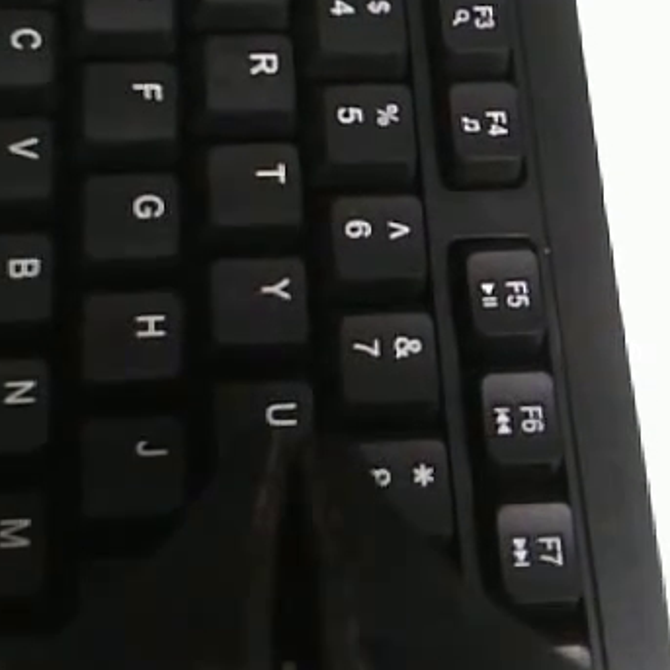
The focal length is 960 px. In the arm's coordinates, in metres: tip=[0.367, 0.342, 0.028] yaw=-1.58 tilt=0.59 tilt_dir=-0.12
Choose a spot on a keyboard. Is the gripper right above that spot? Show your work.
Keyboard: at (122, 168)
Going straight down, the gripper lands at: (279, 542)
Error right in the image ≈ -0.026 m
Error up in the image ≈ 0.057 m
Image right, in the arm's axes = (cos(yaw), sin(yaw)) = (cos(-1.58), sin(-1.58)) = (-0.009, -1.000)
Image up, in the arm's axes = (-sin(yaw), cos(yaw)) = (1.000, -0.009)
Move = error right × image right + error up × image up = -0.026 × (-0.009, -1.000) + 0.057 × (1.000, -0.009) = (0.057, 0.025) m
New position = tip + move = (0.367, 0.342) + (0.057, 0.025) = (0.424, 0.367) m
Length of the move = √(0.057² + 0.025²) = 0.062 m
Lined up (within 0.02 m)? 0.062 ≥ 0.02, so no
